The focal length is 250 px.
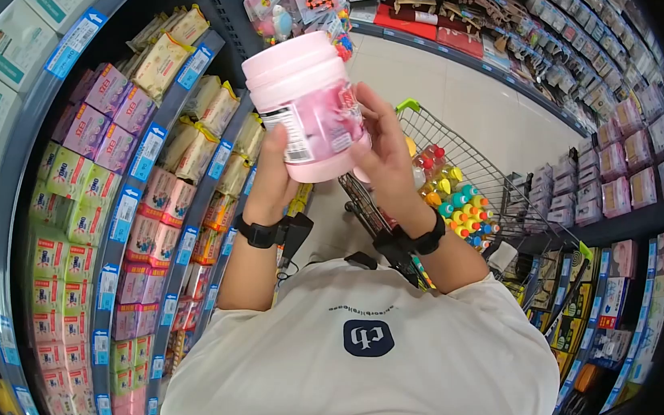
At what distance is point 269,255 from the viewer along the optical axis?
1.144 ft

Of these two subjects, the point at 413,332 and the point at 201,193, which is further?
the point at 201,193

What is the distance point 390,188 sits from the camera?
24.0 centimetres

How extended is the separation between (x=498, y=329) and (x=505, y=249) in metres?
0.70

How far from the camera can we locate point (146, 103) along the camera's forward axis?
29.2cm

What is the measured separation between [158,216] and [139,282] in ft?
0.51

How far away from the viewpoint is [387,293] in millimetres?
363

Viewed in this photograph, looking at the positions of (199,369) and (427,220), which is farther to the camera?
(427,220)

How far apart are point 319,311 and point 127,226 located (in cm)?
34.4

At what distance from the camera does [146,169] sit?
0.33 meters

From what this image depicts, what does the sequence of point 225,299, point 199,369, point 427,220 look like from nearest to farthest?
1. point 199,369
2. point 427,220
3. point 225,299

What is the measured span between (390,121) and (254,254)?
246 millimetres

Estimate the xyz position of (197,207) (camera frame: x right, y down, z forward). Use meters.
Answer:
(-0.317, 0.002, 0.525)

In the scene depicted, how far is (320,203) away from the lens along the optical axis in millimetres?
1546

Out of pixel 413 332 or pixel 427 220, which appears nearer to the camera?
pixel 413 332

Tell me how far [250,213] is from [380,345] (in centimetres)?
22.3

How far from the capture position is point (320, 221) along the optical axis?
1.55 metres

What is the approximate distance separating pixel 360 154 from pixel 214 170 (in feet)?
1.46

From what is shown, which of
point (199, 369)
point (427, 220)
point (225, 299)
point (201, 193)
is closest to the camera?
point (199, 369)

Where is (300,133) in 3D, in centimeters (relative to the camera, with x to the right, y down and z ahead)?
(-3.0, -7.1, 23.1)

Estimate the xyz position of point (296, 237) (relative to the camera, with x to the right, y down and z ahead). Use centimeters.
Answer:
(-5.0, 4.2, 34.5)

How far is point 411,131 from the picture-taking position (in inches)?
38.24

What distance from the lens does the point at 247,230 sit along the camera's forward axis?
320 millimetres
